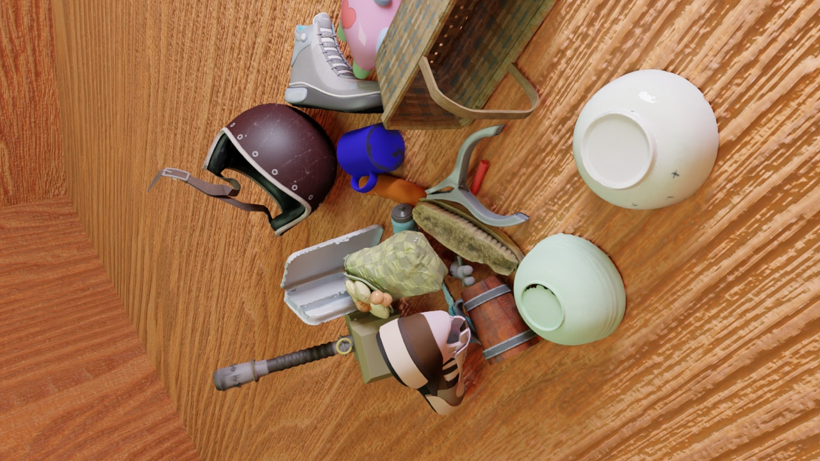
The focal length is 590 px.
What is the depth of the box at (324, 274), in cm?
101.4
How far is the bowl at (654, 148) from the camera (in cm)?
63.2
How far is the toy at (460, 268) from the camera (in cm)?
90.5
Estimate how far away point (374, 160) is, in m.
0.928
